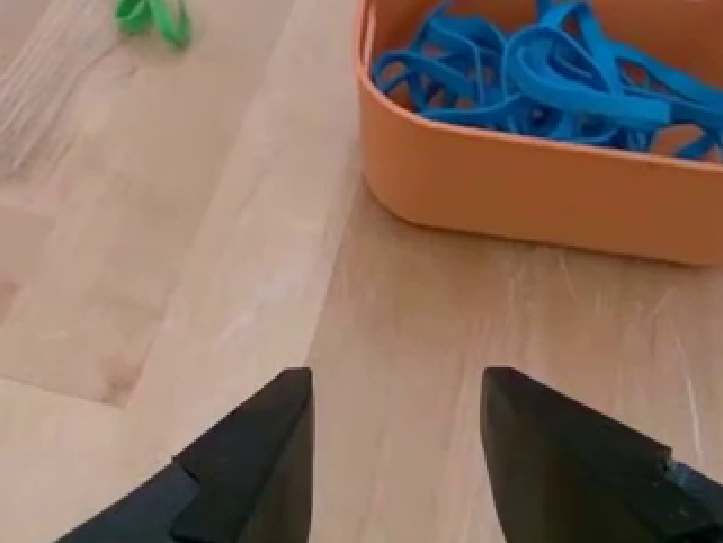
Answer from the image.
1. depth of the spot at pixel (618, 14)
A) 13.3 cm B) 6.5 cm C) 27.1 cm D) 55.3 cm
C) 27.1 cm
2. Range to the spot at pixel (710, 125)?
A) 25.9 cm B) 17.9 cm C) 37.5 cm D) 54.2 cm
A) 25.9 cm
3. Tell me which of the spot at pixel (483, 505) and the spot at pixel (609, 327) is more distant from the lens.
A) the spot at pixel (609, 327) B) the spot at pixel (483, 505)
A) the spot at pixel (609, 327)
4. The spot at pixel (237, 303) is how far from the camera?
A) 13.6 cm B) 22.9 cm
B) 22.9 cm
5. Camera distance of the spot at pixel (593, 330)?
A) 14.7 cm B) 23.6 cm
B) 23.6 cm
6. Next, the distance between the spot at pixel (710, 125) and the spot at pixel (593, 330).
A) 8.8 cm B) 31.8 cm C) 13.5 cm D) 20.7 cm
A) 8.8 cm
7. Let me know the depth of the spot at pixel (41, 395).
A) 20.7 cm B) 4.6 cm C) 9.8 cm D) 43.9 cm
A) 20.7 cm
